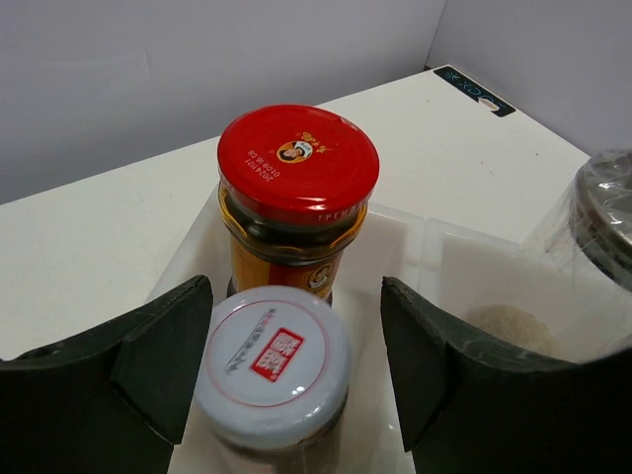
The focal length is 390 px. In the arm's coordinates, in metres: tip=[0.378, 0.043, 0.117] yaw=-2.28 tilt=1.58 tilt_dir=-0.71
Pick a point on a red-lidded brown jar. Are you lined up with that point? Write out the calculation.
Red-lidded brown jar: pixel (297, 163)
Where the gripper would land if lowered straight down: (269, 382)
Error right in the picture ~ -0.005 m (as if seen from straight overhead; perspective puts the point's pixel right of the landing spot)
Error up in the picture ~ 0.032 m
Picture right, in the arm's axes = (cos(yaw), sin(yaw)) = (cos(-2.28), sin(-2.28)) = (-0.651, -0.759)
Picture up, in the arm's axes = (-sin(yaw), cos(yaw)) = (0.759, -0.651)
Move = error right * picture right + error up * picture up = -0.005 * (-0.651, -0.759) + 0.032 * (0.759, -0.651) = (0.028, -0.017) m
Goal = tip + move = (0.378, 0.043) + (0.028, -0.017) = (0.406, 0.026) m
Length of the move = sqrt(0.028**2 + (-0.017)**2) = 0.033 m
Lined up (within 0.02 m)? 0.033 >= 0.02, so no
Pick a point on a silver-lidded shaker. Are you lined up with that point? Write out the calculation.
Silver-lidded shaker: pixel (602, 213)
Where the gripper would land if lowered straight down: (269, 382)
Error right in the picture ~ 0.096 m
Error up in the picture ~ 0.006 m
Picture right, in the arm's axes = (cos(yaw), sin(yaw)) = (cos(-2.28), sin(-2.28)) = (-0.651, -0.759)
Picture up, in the arm's axes = (-sin(yaw), cos(yaw)) = (0.759, -0.651)
Move = error right * picture right + error up * picture up = 0.096 * (-0.651, -0.759) + 0.006 * (0.759, -0.651) = (-0.058, -0.077) m
Goal = tip + move = (0.378, 0.043) + (-0.058, -0.077) = (0.320, -0.034) m
Length of the move = sqrt((-0.058)**2 + (-0.077)**2) = 0.096 m
Lined up (within 0.02 m)? 0.096 >= 0.02, so no
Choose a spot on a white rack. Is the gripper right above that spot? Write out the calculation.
White rack: pixel (396, 237)
Where the gripper would land if lowered straight down: (269, 382)
Error right in the picture ~ 0.060 m
Error up in the picture ~ 0.058 m
Picture right, in the arm's axes = (cos(yaw), sin(yaw)) = (cos(-2.28), sin(-2.28)) = (-0.651, -0.759)
Picture up, in the arm's axes = (-sin(yaw), cos(yaw)) = (0.759, -0.651)
Move = error right * picture right + error up * picture up = 0.060 * (-0.651, -0.759) + 0.058 * (0.759, -0.651) = (0.005, -0.083) m
Goal = tip + move = (0.378, 0.043) + (0.005, -0.083) = (0.383, -0.040) m
Length of the move = sqrt(0.005**2 + (-0.083)**2) = 0.083 m
Lined up (within 0.02 m)? 0.083 >= 0.02, so no
